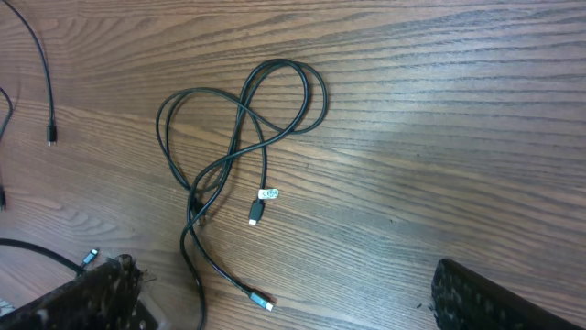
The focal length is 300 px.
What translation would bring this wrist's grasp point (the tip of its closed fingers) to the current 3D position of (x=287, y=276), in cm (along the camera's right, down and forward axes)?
(-0.3, 8.6, 22.4)

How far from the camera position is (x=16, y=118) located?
0.506 m

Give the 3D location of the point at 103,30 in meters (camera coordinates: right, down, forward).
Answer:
(-0.245, -0.175, 0.387)

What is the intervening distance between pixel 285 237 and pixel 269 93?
149 millimetres

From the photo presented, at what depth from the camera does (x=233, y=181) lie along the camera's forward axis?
33.1 cm

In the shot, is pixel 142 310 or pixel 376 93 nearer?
pixel 376 93

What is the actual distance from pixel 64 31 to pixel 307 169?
0.412m

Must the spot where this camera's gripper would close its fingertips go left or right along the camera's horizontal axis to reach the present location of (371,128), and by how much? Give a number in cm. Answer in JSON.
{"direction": "right", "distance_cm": 7.1}

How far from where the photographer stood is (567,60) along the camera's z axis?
20.1cm

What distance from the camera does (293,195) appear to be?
11.90 inches

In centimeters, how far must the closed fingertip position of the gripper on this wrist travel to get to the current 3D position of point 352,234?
19.8

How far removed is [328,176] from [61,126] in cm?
43.0

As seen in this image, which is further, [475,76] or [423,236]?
[423,236]

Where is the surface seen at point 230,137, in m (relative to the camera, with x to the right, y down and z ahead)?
(-0.066, -0.028, 0.325)

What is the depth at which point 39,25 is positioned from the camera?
44.4cm

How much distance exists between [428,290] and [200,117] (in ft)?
0.942

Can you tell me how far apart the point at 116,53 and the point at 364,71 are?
12.66 inches

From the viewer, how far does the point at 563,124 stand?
0.206 metres

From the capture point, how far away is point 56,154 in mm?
470

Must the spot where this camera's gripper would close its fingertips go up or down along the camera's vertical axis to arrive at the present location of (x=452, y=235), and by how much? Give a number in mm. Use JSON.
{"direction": "down", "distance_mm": 24}

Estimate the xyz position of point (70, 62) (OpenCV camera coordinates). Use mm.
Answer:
(-317, -145, 424)

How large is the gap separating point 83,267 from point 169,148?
0.286 metres

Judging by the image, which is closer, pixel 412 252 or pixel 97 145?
pixel 412 252

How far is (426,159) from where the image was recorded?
0.805 ft

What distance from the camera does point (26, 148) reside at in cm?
50.7

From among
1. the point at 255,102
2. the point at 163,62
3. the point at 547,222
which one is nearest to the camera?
the point at 547,222

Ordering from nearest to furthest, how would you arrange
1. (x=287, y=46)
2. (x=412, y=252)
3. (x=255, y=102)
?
(x=412, y=252)
(x=287, y=46)
(x=255, y=102)
